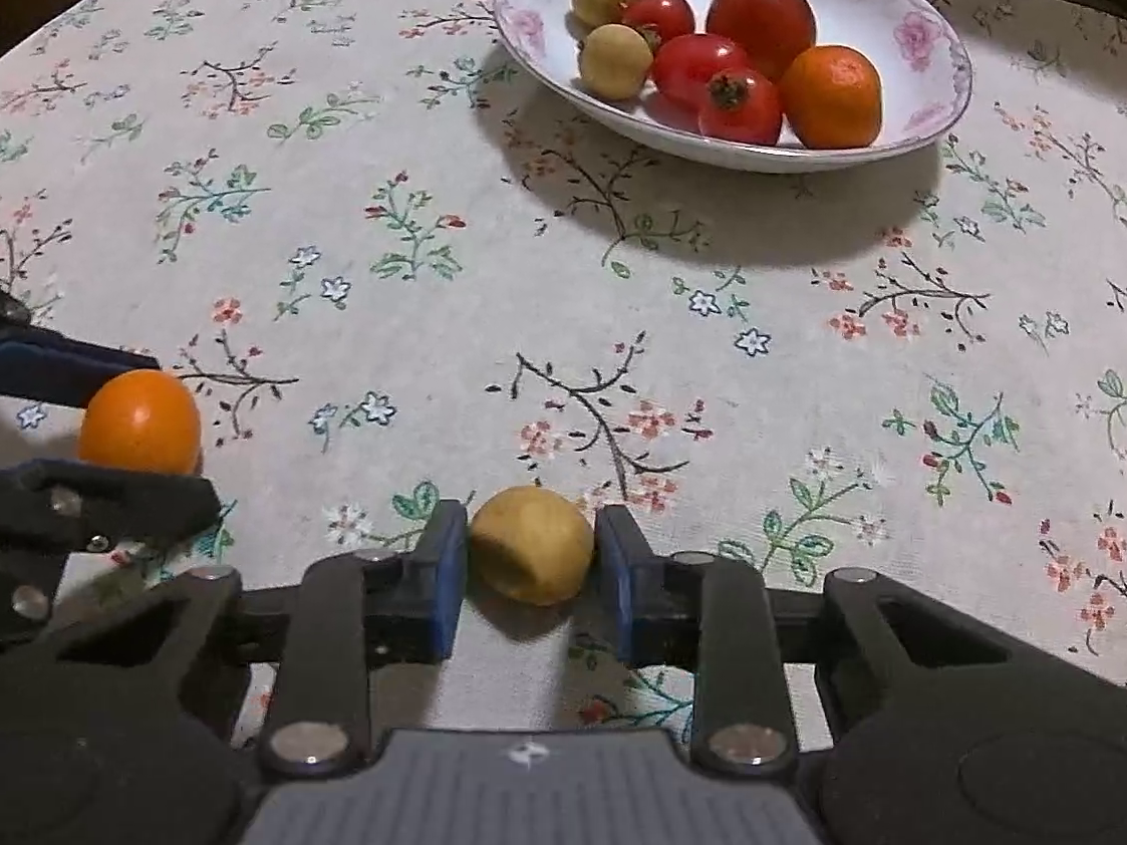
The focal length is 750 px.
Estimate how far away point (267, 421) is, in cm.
19.3
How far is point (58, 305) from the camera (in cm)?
21.8
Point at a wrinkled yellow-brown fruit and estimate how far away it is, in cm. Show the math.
Pixel: (528, 536)
Edge pixels: (512, 598), (548, 490)
Apparent size = √((548 − 512)² + (598 − 490)²) = 114 px
Real size ≈ 2.3 cm
Depth = focal length × real size ÷ apparent size = 750 × 2.3 ÷ 114 = 15.1 cm
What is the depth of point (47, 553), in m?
0.119
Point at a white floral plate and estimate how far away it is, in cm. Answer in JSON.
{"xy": [862, 6], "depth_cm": 28.3}
